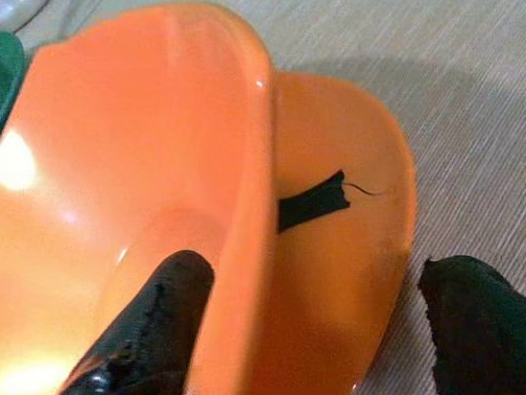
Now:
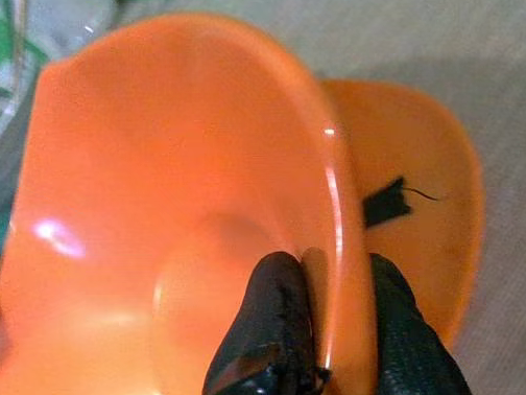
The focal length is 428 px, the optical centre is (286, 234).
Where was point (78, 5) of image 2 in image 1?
out of view
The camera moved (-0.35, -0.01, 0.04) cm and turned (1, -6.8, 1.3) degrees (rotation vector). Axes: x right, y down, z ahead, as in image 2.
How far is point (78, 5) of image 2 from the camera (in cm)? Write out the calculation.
Same point in image 1: out of view, so can't triangulate
Depth by eye: about 45.2 cm
